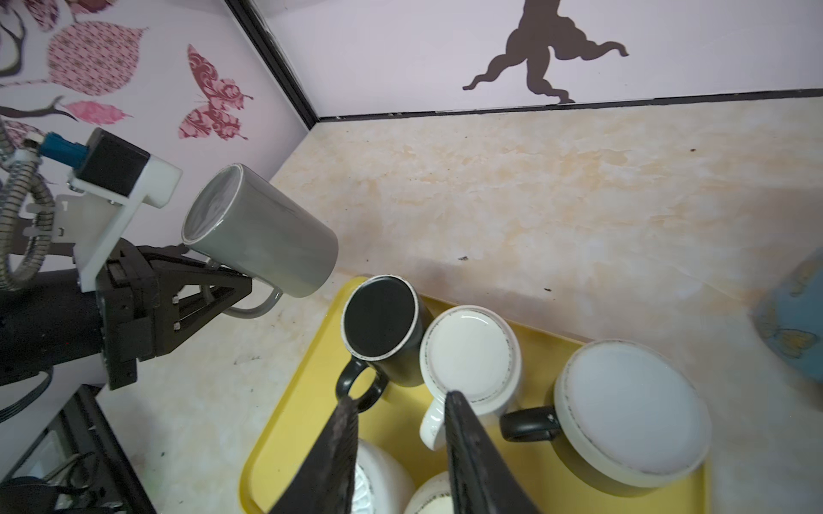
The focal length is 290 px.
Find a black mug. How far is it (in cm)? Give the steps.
Pixel: (387, 318)
Edges: (373, 404), (394, 275)
Size in pixels = √((394 − 373)² + (404 − 275)²) = 131 px
Actual size ≈ 12.6 cm
Distance = focal length × actual size ÷ size in pixels = 290 × 12.6 ÷ 131 = 27.9 cm
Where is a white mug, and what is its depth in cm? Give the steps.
Pixel: (470, 348)
Edges: (423, 377), (521, 377)
Size in pixels = 521 − 423 = 98 px
Actual size ≈ 7.5 cm
Distance = focal length × actual size ÷ size in pixels = 290 × 7.5 ÷ 98 = 22.2 cm
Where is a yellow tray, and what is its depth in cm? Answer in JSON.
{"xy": [390, 422], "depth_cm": 30.4}
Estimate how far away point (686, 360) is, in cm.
24.6
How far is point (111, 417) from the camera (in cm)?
46.2
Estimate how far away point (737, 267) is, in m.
0.268
